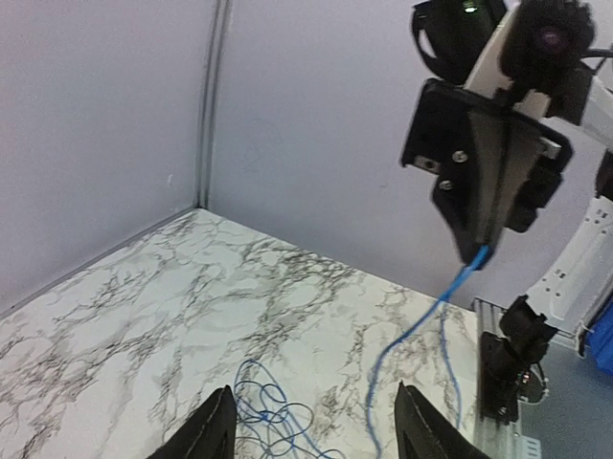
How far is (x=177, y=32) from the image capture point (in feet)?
1.77

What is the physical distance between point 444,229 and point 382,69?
0.34 metres

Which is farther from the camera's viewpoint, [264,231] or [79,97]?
[264,231]

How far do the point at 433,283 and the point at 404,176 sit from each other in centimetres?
24.9

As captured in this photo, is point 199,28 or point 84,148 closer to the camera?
point 84,148

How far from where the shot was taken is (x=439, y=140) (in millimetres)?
178

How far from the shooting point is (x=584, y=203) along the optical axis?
1.611ft

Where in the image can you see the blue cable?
[421,320]

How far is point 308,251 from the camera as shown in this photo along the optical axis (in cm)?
77.7

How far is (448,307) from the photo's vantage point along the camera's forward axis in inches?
23.86

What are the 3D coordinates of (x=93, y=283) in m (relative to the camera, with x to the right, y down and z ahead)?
(-0.387, 0.084, 0.478)

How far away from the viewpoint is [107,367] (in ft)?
1.16

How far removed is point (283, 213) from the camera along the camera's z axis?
2.511 ft

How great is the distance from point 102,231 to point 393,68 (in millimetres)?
652

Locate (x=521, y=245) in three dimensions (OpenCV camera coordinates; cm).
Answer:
(43.5, 2.0, 57.7)

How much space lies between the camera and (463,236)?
13.8 cm

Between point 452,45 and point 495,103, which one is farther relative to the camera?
point 452,45

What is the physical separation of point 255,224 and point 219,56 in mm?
425
